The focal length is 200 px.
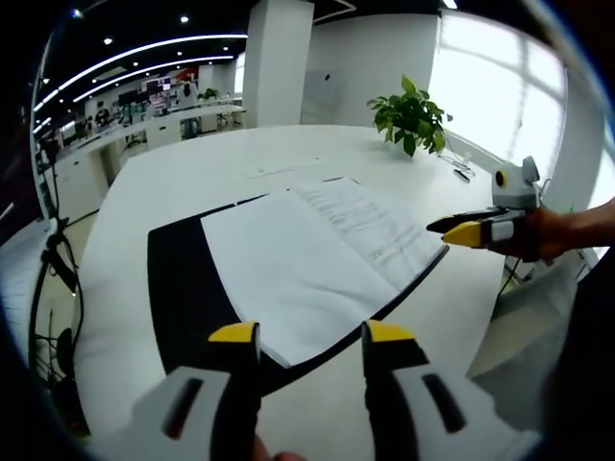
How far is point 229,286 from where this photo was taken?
0.236 metres

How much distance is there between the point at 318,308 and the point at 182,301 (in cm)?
17.1

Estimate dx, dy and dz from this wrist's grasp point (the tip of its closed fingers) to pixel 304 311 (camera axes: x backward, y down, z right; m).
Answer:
(-0.102, 0.034, -0.010)

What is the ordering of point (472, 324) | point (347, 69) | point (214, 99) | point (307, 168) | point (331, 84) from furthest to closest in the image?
1. point (214, 99)
2. point (331, 84)
3. point (347, 69)
4. point (307, 168)
5. point (472, 324)

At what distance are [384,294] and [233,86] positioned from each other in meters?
7.780

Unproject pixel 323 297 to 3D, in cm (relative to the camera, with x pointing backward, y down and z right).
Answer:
(-23.4, 8.0, 1.6)

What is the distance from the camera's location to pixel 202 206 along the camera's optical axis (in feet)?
1.196

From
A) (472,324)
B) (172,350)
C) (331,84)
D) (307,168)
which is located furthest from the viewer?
(331,84)

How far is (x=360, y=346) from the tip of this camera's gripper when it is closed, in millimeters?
117

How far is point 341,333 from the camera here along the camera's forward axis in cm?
19.9

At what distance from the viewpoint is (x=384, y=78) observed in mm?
1993

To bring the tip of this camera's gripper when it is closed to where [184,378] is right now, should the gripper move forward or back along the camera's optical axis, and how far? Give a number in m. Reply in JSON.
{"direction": "back", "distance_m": 0.070}

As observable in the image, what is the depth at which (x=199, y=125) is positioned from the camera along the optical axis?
3740mm

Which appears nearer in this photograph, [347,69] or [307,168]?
[307,168]

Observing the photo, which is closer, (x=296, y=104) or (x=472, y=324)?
(x=472, y=324)

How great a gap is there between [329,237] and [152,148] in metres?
2.255

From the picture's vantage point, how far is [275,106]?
2465mm

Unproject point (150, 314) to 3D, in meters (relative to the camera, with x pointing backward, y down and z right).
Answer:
(-0.181, 0.106, -0.202)

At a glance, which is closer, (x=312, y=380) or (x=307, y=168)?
(x=312, y=380)

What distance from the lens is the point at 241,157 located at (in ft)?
1.950

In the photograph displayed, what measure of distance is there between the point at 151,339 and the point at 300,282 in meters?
0.207

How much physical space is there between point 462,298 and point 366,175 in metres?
0.426

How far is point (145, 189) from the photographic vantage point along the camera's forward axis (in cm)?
40.9

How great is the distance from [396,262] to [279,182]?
316 mm

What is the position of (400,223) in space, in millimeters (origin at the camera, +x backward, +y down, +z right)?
(-368, -14, 175)

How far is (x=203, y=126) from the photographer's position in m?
3.813

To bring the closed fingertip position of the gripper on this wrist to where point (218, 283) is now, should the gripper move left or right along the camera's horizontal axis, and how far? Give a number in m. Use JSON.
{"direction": "left", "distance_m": 0.122}
